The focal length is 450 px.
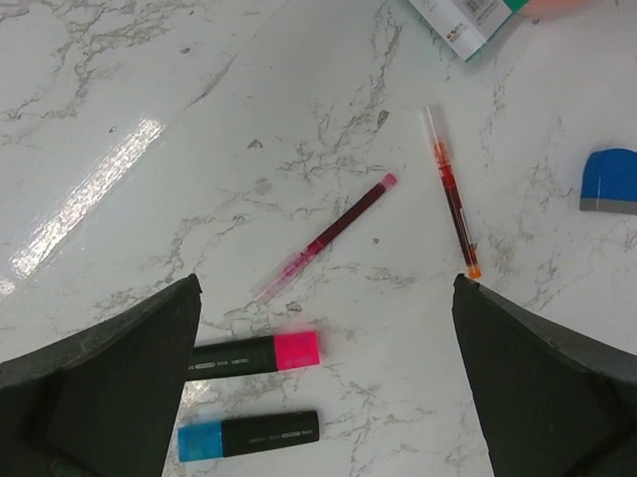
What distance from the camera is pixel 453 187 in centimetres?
34.9

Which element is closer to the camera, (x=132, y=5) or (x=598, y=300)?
(x=132, y=5)

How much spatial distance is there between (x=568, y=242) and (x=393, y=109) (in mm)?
186

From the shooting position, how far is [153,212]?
334mm

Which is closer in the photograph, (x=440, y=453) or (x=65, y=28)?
(x=65, y=28)

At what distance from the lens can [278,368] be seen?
1.105 feet

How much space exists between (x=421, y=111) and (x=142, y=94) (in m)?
0.211

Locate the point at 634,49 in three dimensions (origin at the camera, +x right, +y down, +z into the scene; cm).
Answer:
(26.6, -15.9, 36.4)

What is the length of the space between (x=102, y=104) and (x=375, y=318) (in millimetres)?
260

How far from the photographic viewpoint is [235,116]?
33.5cm

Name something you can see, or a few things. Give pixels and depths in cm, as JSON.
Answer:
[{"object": "pink pen", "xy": [327, 239], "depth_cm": 34.2}, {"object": "pink highlighter", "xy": [254, 352], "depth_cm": 33.4}, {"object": "red pen", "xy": [450, 192], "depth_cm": 34.9}]

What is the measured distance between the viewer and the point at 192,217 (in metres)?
0.337

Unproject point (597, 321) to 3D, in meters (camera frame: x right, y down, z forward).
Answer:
(0.240, 0.071, 0.378)

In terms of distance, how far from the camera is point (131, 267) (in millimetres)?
335

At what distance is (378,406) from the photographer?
0.363 meters

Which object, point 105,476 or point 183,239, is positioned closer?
point 105,476

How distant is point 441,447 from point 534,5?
35.7 centimetres

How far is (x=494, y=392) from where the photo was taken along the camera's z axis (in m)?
0.113
